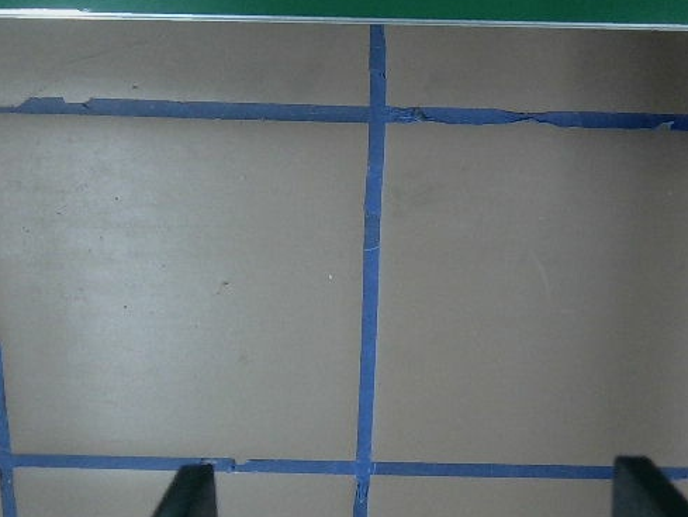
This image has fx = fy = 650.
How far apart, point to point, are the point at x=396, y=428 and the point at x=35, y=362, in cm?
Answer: Estimated: 24.5 cm.
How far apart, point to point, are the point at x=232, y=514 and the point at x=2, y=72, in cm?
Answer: Estimated: 32.7 cm.
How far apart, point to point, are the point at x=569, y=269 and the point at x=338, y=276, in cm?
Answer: Estimated: 15.0 cm.
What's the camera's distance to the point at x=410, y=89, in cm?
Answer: Its depth is about 39.5 cm.
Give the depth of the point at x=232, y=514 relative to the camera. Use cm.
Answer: The depth is 46.8 cm.
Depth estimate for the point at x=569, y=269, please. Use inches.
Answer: Looks like 16.6 in.
